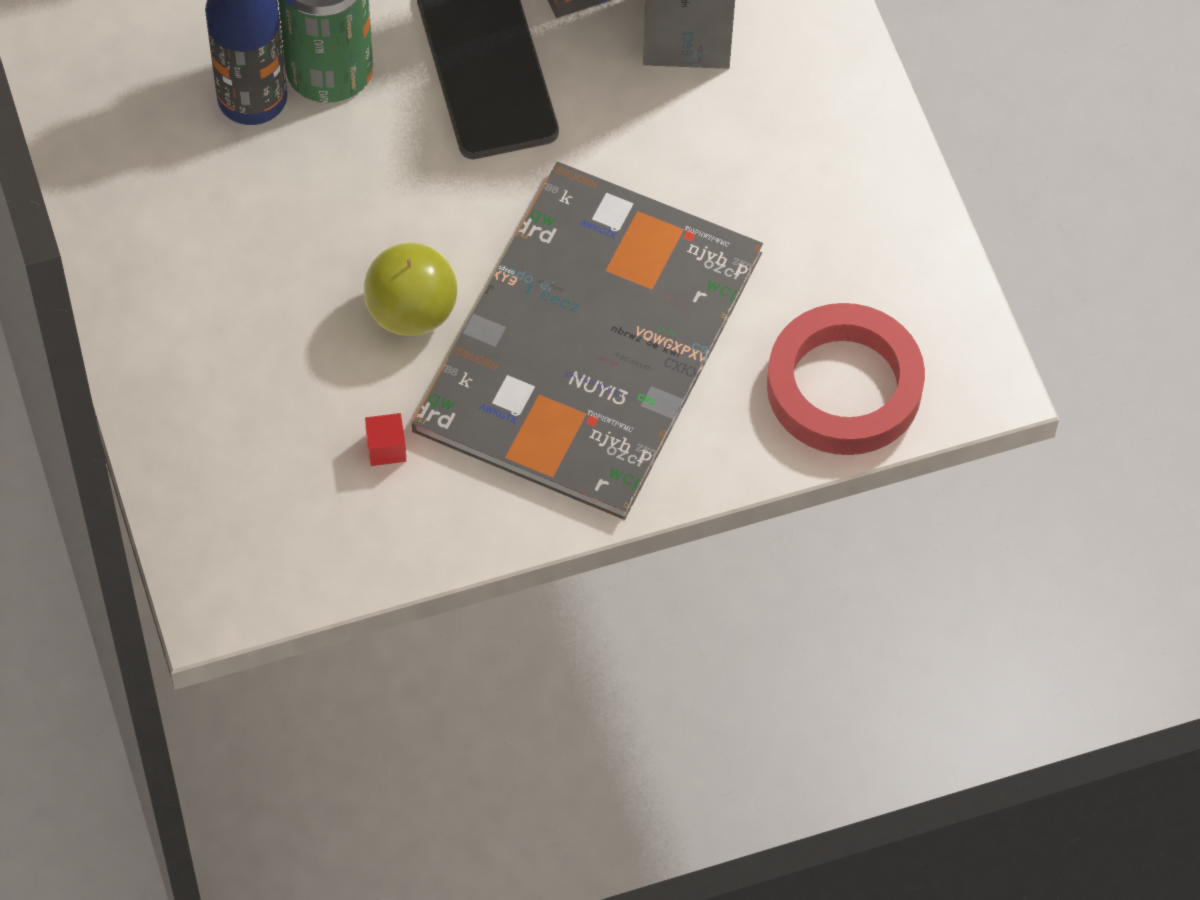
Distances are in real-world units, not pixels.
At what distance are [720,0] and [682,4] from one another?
28mm

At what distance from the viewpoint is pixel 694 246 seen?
104.77 inches

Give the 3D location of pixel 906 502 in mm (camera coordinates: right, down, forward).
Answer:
(275, 47, 3273)

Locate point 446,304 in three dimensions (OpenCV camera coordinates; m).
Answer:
(-0.109, -0.104, 2.603)

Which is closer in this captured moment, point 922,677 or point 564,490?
point 564,490

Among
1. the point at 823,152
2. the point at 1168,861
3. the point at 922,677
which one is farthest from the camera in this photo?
the point at 922,677

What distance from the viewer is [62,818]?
311.5 cm

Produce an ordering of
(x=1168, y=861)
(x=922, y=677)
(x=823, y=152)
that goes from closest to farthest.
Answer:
(x=1168, y=861), (x=823, y=152), (x=922, y=677)

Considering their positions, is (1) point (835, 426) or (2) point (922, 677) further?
(2) point (922, 677)

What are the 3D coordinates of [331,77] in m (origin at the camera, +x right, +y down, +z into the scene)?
(-0.198, -0.275, 2.697)

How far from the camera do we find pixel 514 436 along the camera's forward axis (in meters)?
2.584

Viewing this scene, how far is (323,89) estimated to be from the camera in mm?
2711

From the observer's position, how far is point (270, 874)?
3094 millimetres

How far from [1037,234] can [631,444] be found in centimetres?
93.4

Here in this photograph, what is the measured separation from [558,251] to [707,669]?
2.110 feet

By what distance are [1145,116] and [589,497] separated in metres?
1.105

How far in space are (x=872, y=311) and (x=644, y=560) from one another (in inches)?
26.17

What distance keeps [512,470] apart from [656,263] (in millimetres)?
194

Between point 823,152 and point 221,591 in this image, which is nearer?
point 221,591

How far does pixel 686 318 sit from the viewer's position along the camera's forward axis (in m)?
2.632

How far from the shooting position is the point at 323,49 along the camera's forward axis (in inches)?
104.91

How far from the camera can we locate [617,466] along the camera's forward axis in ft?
8.444

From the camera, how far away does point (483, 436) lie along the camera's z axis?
2.583 metres
